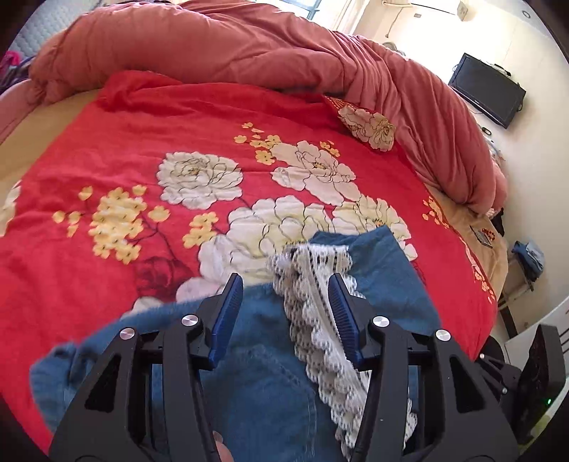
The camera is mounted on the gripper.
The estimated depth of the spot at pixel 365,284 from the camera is 19 centimetres.
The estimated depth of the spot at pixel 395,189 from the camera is 41 centimetres.
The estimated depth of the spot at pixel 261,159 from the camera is 32 centimetres.
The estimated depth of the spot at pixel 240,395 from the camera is 10 centimetres.
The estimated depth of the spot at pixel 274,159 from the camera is 33 centimetres.
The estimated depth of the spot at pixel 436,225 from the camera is 38 centimetres.
